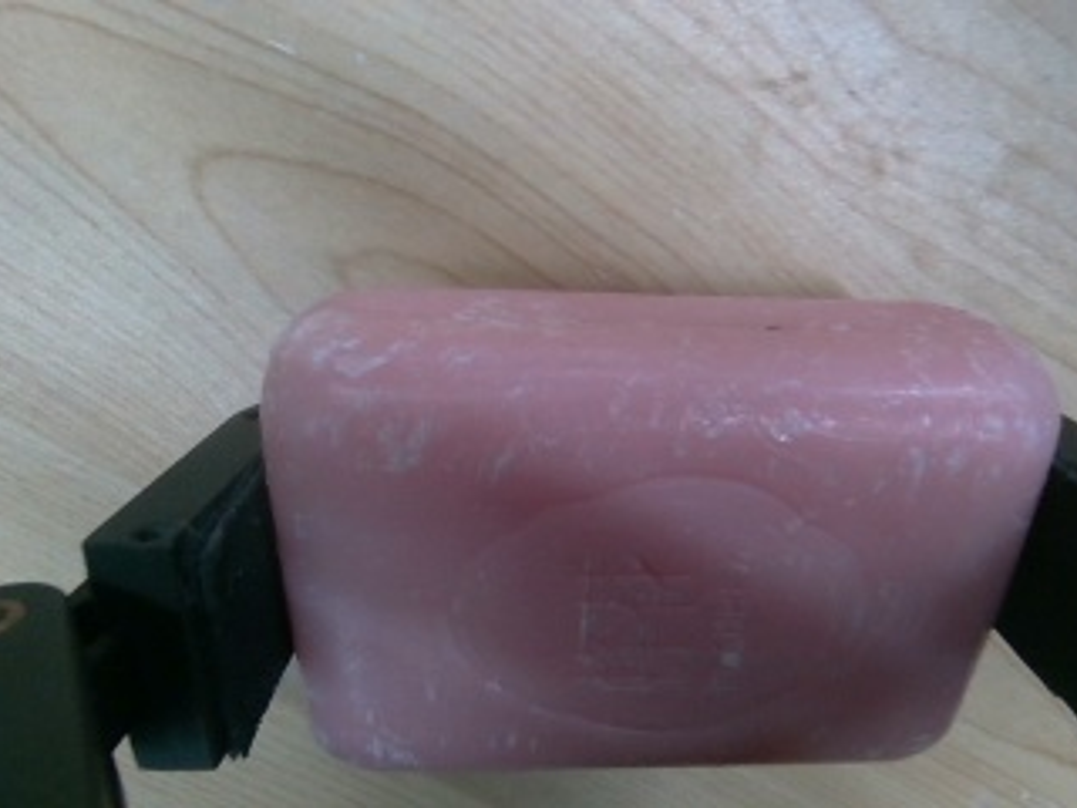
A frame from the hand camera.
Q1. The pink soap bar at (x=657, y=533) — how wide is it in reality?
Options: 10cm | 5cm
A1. 5cm

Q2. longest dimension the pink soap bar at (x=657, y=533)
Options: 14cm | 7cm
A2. 7cm

